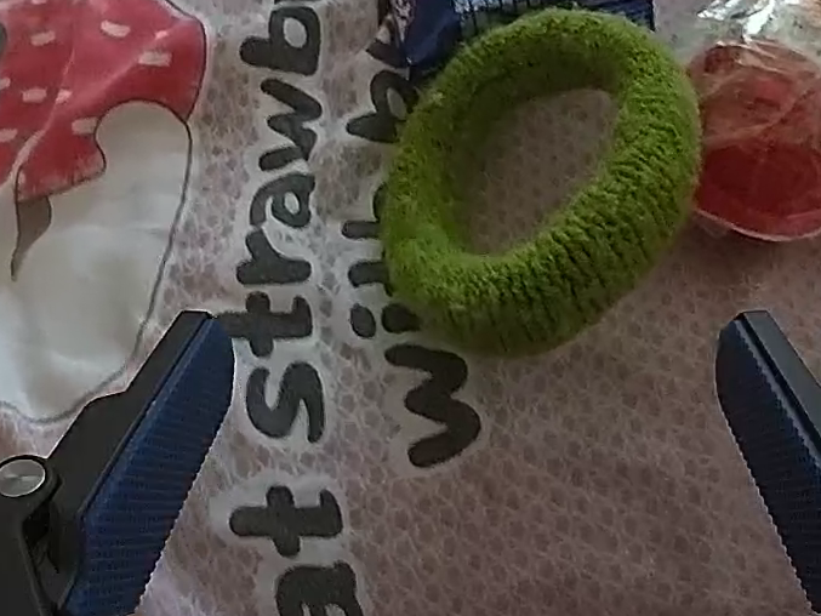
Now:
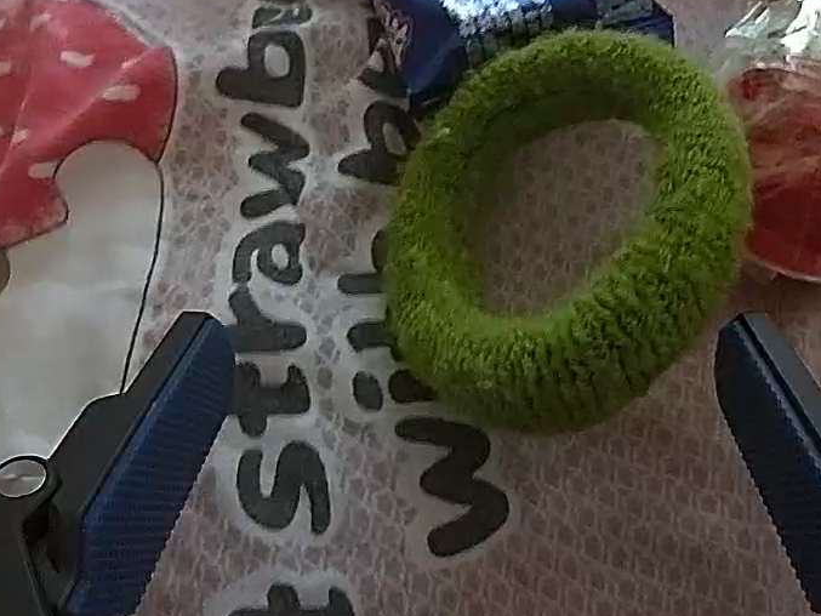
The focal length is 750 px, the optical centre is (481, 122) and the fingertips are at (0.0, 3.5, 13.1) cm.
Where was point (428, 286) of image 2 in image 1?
[417, 229]
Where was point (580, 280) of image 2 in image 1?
[545, 225]
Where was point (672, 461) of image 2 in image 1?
[629, 394]
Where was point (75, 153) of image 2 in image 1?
[113, 112]
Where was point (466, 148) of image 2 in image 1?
[456, 111]
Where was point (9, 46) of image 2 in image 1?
[52, 17]
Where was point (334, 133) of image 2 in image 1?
[343, 98]
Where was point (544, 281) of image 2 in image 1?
[524, 232]
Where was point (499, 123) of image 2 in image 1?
[486, 90]
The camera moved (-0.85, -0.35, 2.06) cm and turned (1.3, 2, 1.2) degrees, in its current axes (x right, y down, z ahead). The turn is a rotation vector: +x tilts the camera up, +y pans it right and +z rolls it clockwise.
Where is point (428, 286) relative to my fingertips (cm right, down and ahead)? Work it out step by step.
Match in image 1: (417, 229)
Lens distortion: small
Without the rotation = (417, 229) rotated by (-1.3, -2, -1.2) degrees = (393, 248)
Disparity in y = 248 − 286 = -38 px
Pixels from centre = 248 − 122 = 126 px
Depth = (focal length × move down − pixels from centre × move ahead) ÷ disparity = (750 × (-0.35) − 126 × 2.06) ÷ (-38) = (-262.5 − 259.56) ÷ (-38) = -522.06 ÷ (-38) = 13.7 cm
Right of the camera = (x − centre x) × depth ÷ focal length = (428 − 481) × 13.7 ÷ 750 = -1.0 cm
Down from the camera = (y − centre y) × depth ÷ focal length = (286 − 122) × 13.7 ÷ 750 = 3.0 cm
Offset = (right, down, depth) − fingertips = (-1.0, 3.0, 13.7) − (0.0, 3.5, 13.1) = (-1.0, -0.5, 0.6) cm
Is that point where the fingertips would close? maybe
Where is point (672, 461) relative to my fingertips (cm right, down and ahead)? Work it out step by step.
Match in image 1: (629, 394)
Lens distortion: too large to triangulate
Depth by eye ≈ 12.5 cm
Right of the camera ≈ 3.5 cm
Down from the camera ≈ 6.2 cm
Offset = (right, down, depth) − fingertips = (3.5, 6.2, 12.5) − (0.0, 3.5, 13.1) = (3.5, 2.7, -0.6) cm
Is that point where the fingertips would close? no
